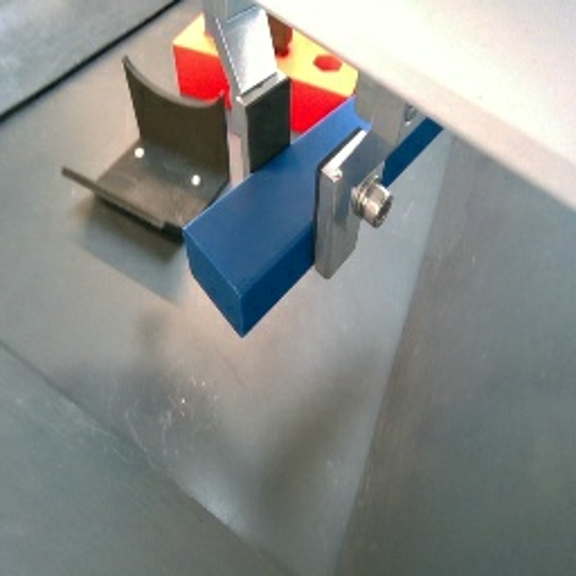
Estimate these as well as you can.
Please report the distance between the lens and the surface at (194, 322). Answer in a sentence. It's 29.2 centimetres away.
From the camera, how far is the surface at (219, 498)? Answer in a sentence. Its depth is about 22.6 centimetres.
Tell me: the surface at (460, 329) or the surface at (453, 156), which is nearer the camera? Answer in a sentence. It's the surface at (460, 329).
